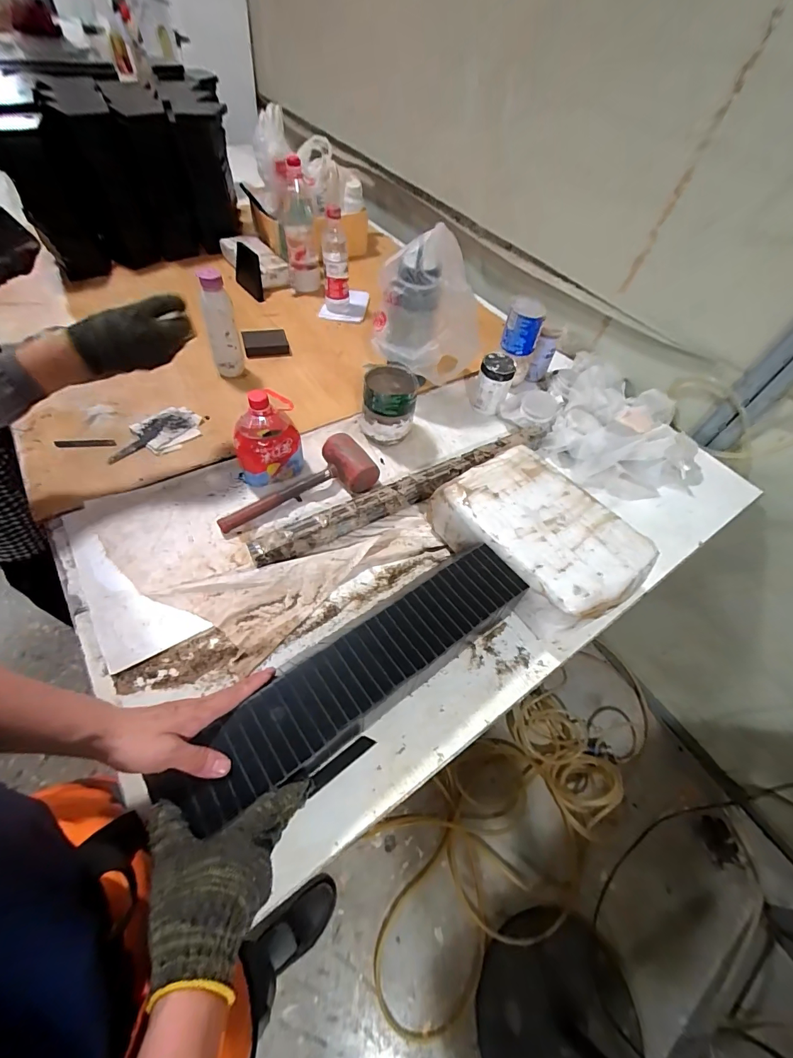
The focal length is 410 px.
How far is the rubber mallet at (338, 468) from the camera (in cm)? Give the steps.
Edge pixels: (224, 535), (354, 440)
Physical size: about 27.0 cm
Size in the image = sqrt((354 - 224)^2 + (535 - 440)^2) = 161 px
Depth = focal length * physical size / size in the image = 410 * 27.0 / 161 = 68.8 cm
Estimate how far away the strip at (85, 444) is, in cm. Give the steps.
Edge pixels: (54, 444), (116, 443)
Physical size: about 11.1 cm
Size in the image = sqrt((116 - 54)^2 + (444 - 443)^2) = 62 px
Depth = focal length * physical size / size in the image = 410 * 11.1 / 62 = 73.4 cm
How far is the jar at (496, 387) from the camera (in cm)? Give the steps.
Edge pixels: (503, 353), (484, 415)
Physical size: about 14.2 cm
Size in the image = sqrt((503 - 484)^2 + (415 - 353)^2) = 65 px
Depth = focal length * physical size / size in the image = 410 * 14.2 / 65 = 89.6 cm
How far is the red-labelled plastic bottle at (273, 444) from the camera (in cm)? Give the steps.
Edge pixels: (263, 389), (263, 487)
Physical size: about 16.6 cm
Size in the image = 487 - 389 = 98 px
Depth = focal length * physical size / size in the image = 410 * 16.6 / 98 = 69.4 cm
